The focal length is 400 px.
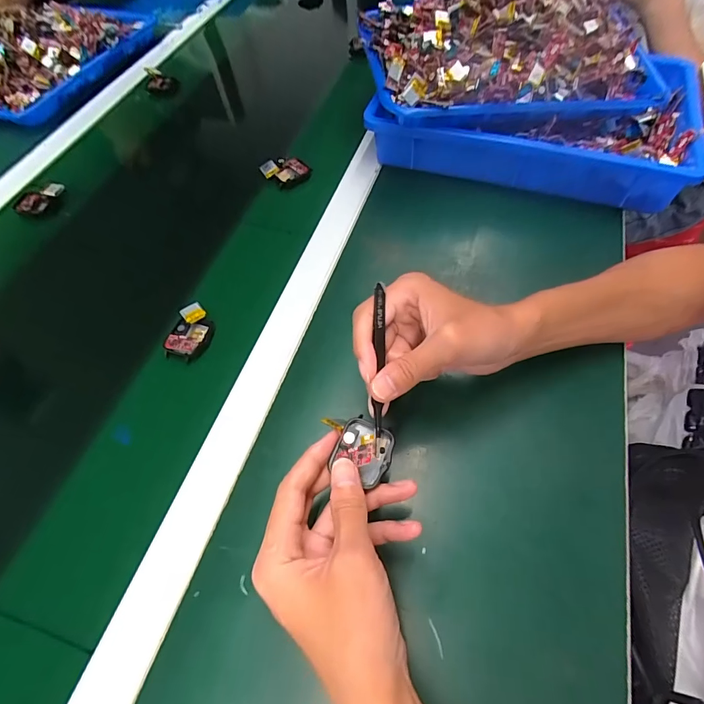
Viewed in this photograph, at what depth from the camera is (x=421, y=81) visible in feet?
1.39

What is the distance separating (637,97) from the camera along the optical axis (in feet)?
1.42

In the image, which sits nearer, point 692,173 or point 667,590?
point 667,590

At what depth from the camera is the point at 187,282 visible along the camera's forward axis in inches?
51.09

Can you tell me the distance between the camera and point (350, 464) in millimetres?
250

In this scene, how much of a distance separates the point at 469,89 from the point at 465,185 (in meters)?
0.10

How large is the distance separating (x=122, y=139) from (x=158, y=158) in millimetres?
113

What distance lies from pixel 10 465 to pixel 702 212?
4.840 feet

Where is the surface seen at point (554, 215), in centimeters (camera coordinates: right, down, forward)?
(24.1, -16.0, 45.9)

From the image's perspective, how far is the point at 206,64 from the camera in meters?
1.94

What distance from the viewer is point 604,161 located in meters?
0.41

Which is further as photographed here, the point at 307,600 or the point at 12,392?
the point at 12,392

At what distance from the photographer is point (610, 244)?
1.449ft

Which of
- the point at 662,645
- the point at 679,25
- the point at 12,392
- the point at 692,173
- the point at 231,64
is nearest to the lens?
the point at 662,645

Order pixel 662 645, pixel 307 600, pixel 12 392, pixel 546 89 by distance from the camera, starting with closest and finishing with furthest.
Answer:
pixel 307 600
pixel 662 645
pixel 546 89
pixel 12 392

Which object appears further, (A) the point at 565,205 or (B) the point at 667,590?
(A) the point at 565,205

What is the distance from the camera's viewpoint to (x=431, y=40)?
1.410ft

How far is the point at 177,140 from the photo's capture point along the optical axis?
1202 mm

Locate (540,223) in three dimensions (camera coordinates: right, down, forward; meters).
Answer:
(0.225, -0.151, 0.460)

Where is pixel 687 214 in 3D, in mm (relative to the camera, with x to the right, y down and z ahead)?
(651, -265, 730)

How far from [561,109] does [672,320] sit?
26.7 centimetres

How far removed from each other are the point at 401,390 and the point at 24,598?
31.3 centimetres

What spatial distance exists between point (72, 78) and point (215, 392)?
0.61 m
